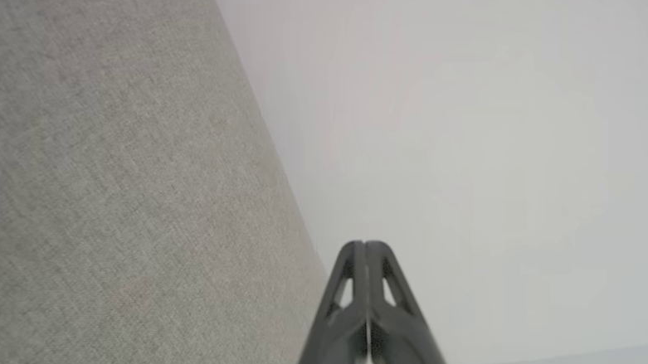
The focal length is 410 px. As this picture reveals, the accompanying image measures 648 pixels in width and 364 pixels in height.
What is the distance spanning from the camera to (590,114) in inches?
20.36

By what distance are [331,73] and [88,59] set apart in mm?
375

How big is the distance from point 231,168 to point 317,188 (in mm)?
354

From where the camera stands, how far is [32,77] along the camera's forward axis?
0.574 ft

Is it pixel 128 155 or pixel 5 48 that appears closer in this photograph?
pixel 5 48

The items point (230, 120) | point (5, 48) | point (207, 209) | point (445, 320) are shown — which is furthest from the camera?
point (445, 320)

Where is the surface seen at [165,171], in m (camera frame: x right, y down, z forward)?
(-0.085, -0.006, 0.232)

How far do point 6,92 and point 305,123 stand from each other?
1.441ft

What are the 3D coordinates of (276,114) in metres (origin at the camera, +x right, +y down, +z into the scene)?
(-0.065, -0.096, 0.588)

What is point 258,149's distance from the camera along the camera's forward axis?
0.346m

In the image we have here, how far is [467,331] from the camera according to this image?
760mm

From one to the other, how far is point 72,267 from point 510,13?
0.507 m

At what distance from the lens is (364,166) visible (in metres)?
0.613

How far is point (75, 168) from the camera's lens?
182mm

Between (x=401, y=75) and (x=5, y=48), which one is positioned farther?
(x=401, y=75)

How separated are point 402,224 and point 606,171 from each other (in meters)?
0.314

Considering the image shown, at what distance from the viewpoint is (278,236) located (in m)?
0.335

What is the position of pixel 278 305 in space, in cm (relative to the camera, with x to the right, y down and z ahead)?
(-3.3, 9.1, 30.3)

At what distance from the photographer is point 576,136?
0.535m

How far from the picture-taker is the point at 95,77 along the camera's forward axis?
0.668ft

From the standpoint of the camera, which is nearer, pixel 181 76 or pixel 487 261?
pixel 181 76

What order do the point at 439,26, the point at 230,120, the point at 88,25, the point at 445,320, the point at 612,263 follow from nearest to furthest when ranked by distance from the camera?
the point at 88,25
the point at 230,120
the point at 439,26
the point at 612,263
the point at 445,320

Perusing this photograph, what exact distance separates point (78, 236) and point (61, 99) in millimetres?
59
